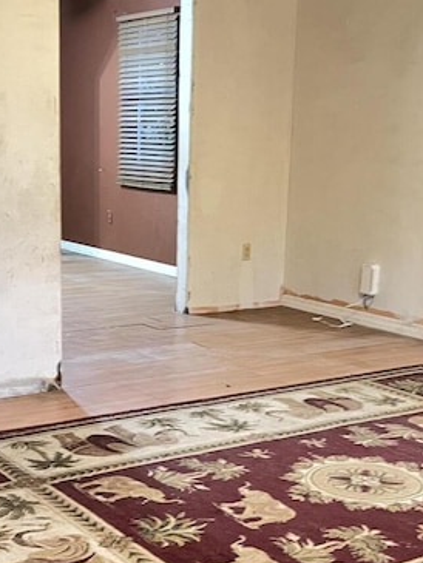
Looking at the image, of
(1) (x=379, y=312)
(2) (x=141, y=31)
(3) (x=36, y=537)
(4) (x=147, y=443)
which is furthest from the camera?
(2) (x=141, y=31)

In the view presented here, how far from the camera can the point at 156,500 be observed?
3102 mm

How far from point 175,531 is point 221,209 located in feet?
12.7

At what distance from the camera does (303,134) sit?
21.8 ft

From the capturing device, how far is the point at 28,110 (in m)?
4.28

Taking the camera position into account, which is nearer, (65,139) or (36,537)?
(36,537)

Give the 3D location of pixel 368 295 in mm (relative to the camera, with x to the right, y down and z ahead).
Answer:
(999, 94, 6175)

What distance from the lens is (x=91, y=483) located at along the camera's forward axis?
127 inches

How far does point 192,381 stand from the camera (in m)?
4.68

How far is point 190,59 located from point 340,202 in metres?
1.34

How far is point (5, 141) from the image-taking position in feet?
13.9

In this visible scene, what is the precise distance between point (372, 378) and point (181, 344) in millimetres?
1204

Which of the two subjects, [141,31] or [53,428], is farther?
[141,31]

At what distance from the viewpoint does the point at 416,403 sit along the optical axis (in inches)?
173

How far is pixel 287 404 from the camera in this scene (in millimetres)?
4284

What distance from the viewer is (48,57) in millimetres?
4306

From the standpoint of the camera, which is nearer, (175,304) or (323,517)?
(323,517)

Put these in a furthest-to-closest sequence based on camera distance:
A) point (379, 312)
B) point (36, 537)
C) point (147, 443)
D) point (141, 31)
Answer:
point (141, 31) > point (379, 312) > point (147, 443) > point (36, 537)

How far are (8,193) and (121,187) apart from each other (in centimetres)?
451

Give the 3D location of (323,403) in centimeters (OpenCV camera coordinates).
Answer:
(51, 55, 433)

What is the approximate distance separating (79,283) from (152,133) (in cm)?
148

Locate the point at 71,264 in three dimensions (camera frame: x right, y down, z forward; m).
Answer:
(-1.28, -0.15, 8.77)

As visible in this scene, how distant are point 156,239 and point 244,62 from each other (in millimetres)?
2225
